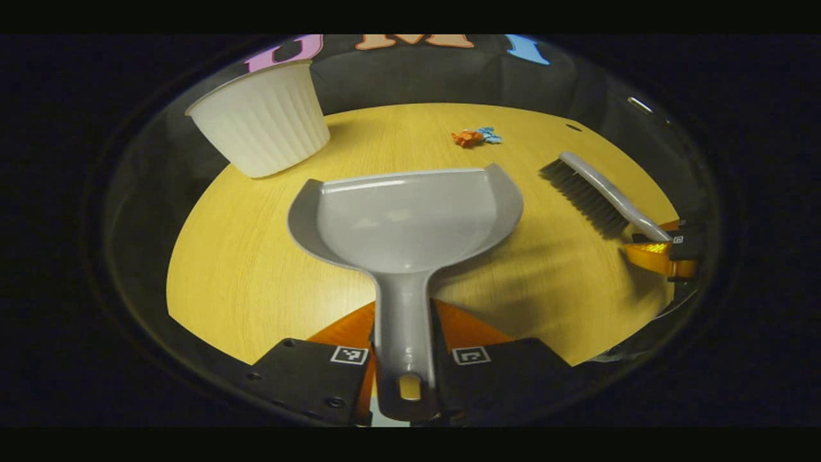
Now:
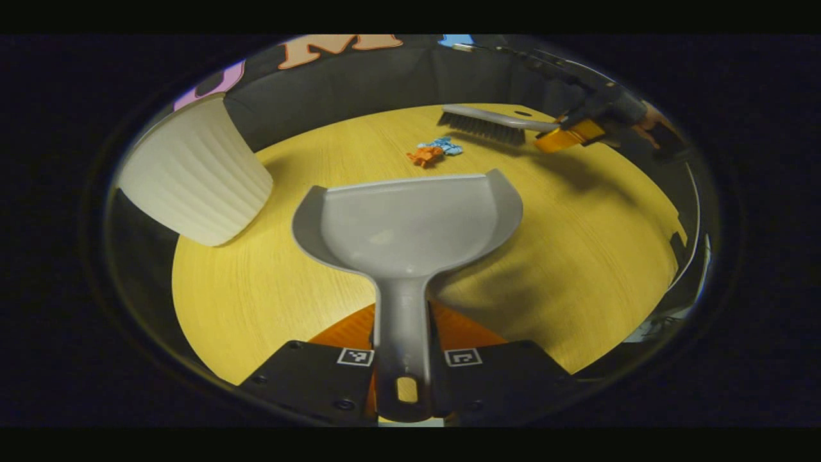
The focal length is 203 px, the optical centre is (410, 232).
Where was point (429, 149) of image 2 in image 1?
[471, 132]
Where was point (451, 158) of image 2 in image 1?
[488, 145]
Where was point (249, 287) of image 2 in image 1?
[278, 211]
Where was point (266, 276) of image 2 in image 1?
hidden
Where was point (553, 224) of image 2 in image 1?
[564, 219]
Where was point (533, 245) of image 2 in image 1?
[539, 229]
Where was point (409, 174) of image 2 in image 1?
[449, 152]
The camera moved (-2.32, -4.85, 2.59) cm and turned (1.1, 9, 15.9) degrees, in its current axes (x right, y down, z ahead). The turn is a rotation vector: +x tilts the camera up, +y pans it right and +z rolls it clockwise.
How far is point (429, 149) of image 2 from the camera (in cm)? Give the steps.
Match in image 1: (471, 132)
Lens distortion: too large to triangulate
Depth ≈ 25.4 cm
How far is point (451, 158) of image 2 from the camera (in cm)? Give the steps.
Match in image 1: (488, 145)
Lens distortion: too large to triangulate
Depth ≈ 28.1 cm
